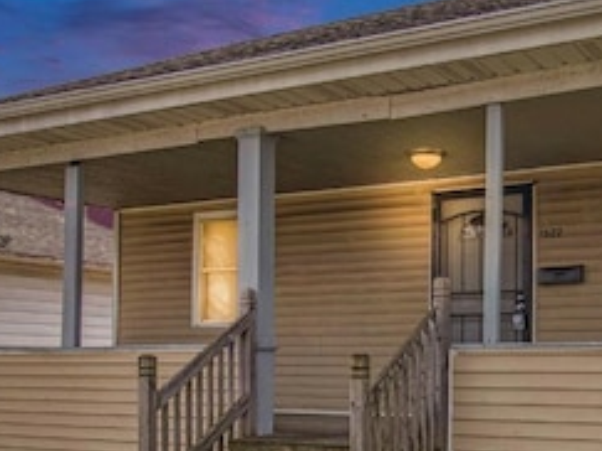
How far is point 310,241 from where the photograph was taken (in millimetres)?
9295

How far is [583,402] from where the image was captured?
17.2 ft

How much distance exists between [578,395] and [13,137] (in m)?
5.46

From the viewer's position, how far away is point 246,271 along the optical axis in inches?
270

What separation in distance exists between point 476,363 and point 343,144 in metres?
2.57

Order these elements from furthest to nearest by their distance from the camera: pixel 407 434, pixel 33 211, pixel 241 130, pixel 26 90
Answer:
1. pixel 33 211
2. pixel 26 90
3. pixel 241 130
4. pixel 407 434

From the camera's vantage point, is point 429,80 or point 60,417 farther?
point 60,417

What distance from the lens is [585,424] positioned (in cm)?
520

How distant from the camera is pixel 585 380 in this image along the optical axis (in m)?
5.25

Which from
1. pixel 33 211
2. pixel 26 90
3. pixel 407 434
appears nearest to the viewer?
pixel 407 434

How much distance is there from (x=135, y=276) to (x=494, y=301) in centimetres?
597

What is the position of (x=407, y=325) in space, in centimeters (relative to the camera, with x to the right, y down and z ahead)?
(107, 100, 859)

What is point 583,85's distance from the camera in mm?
5468

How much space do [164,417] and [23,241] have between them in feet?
31.9

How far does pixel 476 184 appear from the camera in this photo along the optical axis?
8.33m

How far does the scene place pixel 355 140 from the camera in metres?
7.36

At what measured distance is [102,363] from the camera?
7.63m

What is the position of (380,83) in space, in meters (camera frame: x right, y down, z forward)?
(0.58, -1.00, 6.29)

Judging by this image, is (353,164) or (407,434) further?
(353,164)

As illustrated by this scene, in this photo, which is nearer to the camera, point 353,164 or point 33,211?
point 353,164

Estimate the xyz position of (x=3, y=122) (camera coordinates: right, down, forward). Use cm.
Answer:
(-249, -84, 814)

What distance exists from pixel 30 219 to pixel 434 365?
12.6 metres

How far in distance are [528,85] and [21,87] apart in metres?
6.57
